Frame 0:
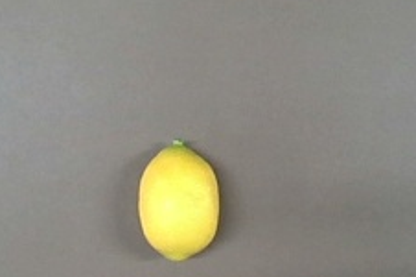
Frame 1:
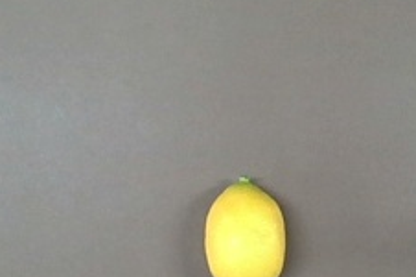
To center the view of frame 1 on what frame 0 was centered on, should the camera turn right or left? right
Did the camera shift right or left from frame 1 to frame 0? right
